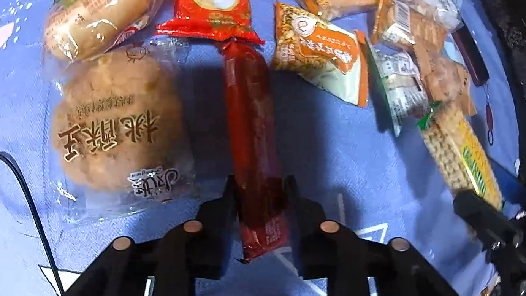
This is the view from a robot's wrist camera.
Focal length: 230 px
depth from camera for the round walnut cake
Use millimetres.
94 mm
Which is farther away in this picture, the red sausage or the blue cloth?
the blue cloth
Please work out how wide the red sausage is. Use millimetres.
23 mm
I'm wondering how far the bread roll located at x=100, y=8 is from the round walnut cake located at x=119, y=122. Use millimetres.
58 mm
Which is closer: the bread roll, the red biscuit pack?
the bread roll
